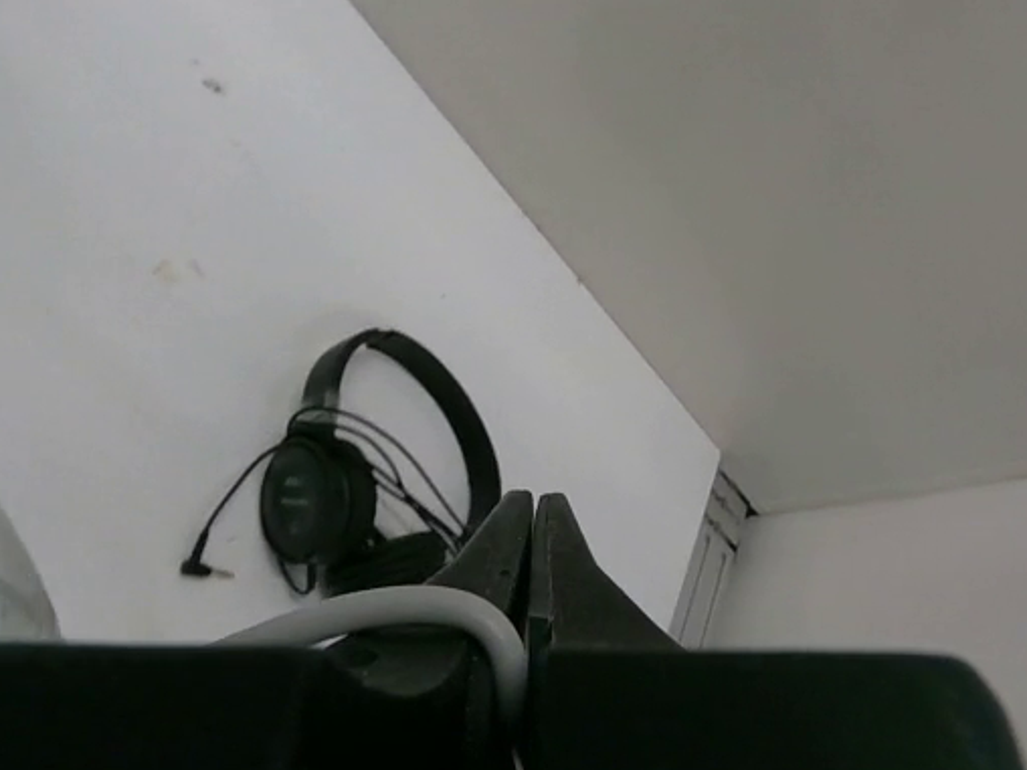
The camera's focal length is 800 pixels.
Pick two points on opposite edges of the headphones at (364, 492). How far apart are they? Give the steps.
Physical size ≈ 16.9 cm
Edge pixels: (297, 592), (447, 372)
Apparent size = √((447 - 297)² + (592 - 372)²) = 266 px
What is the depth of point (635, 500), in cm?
67.7
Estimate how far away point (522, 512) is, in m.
0.130
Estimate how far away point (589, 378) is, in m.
0.663
